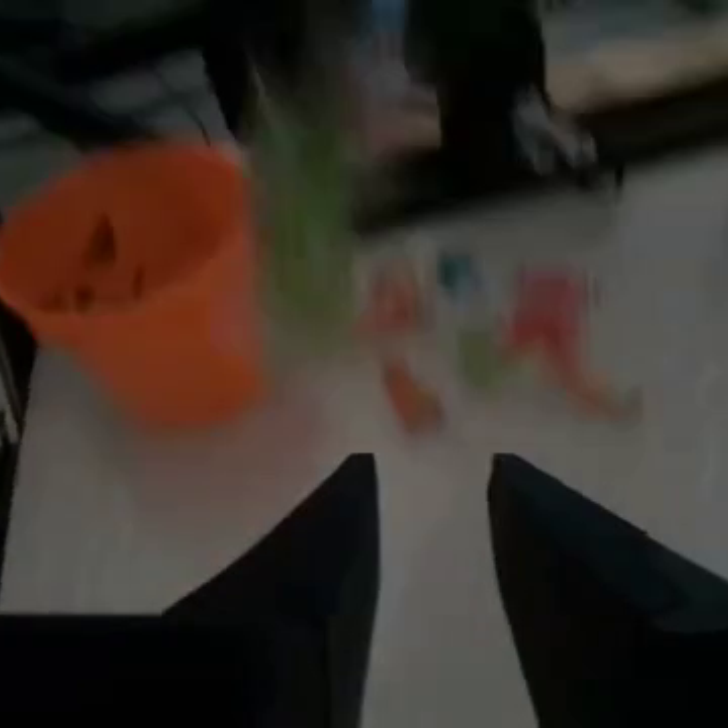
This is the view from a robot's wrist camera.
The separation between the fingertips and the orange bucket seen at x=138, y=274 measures 37.8 cm.
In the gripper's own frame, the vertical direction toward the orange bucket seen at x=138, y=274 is down.
